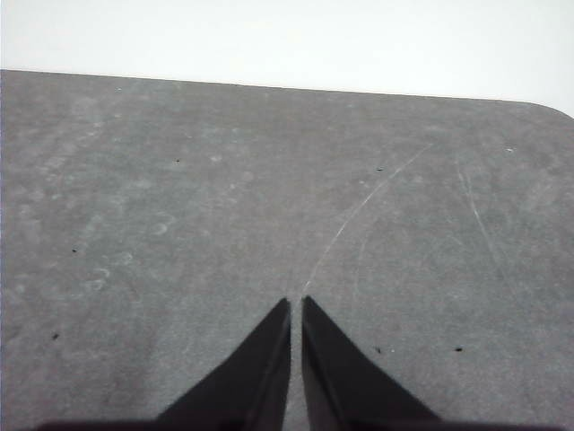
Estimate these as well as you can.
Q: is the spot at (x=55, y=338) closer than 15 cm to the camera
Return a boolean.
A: False
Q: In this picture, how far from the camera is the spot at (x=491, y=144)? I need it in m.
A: 0.552
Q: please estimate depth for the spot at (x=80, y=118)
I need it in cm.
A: 51.2
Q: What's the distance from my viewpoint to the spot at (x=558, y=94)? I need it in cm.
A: 68.7
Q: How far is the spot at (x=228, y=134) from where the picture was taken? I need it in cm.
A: 51.2
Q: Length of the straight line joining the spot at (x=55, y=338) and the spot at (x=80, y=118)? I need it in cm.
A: 35.6
